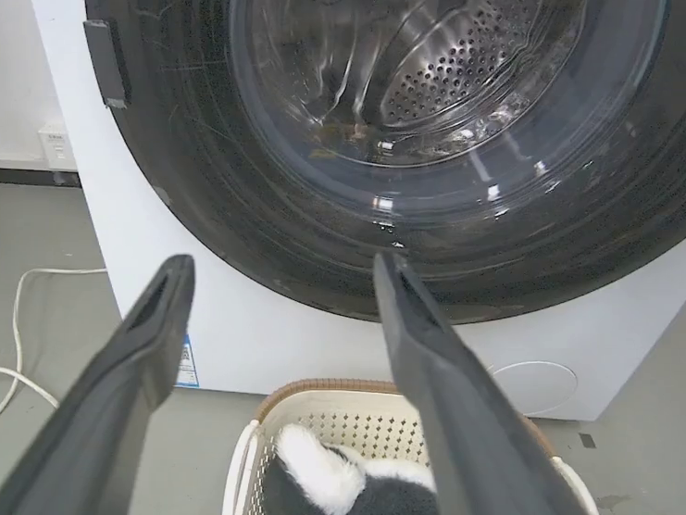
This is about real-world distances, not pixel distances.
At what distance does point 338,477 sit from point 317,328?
15.5 cm

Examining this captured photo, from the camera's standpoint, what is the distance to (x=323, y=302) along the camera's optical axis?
43.8 centimetres

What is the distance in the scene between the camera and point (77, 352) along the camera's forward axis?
672mm

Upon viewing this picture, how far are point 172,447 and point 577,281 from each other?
50.3cm

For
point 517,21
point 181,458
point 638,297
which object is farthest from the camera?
point 181,458

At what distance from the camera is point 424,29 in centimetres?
36.5

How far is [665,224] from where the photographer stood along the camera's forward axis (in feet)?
1.21

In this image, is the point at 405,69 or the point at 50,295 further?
the point at 50,295

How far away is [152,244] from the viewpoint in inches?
17.61

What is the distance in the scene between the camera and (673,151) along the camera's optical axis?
34.3 cm

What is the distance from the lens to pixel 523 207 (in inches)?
15.60

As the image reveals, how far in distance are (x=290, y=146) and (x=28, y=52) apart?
0.82m

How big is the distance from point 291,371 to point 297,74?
14.05 inches

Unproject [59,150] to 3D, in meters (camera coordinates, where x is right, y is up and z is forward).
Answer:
(-0.651, 0.245, 0.970)

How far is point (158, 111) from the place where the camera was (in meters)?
0.34

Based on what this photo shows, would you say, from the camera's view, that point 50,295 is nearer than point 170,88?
No

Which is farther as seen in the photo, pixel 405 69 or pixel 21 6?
pixel 21 6

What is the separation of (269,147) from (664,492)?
2.083ft

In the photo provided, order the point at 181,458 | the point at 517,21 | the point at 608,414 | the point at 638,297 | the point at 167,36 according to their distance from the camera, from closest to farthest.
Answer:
the point at 167,36
the point at 517,21
the point at 638,297
the point at 181,458
the point at 608,414

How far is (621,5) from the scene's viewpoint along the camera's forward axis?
0.33 meters

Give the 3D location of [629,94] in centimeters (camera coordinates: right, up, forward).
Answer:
(21.3, 12.1, 34.9)

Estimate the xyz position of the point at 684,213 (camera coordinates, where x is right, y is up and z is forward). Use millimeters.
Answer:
(260, 34, 362)

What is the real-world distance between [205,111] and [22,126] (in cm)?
89.9
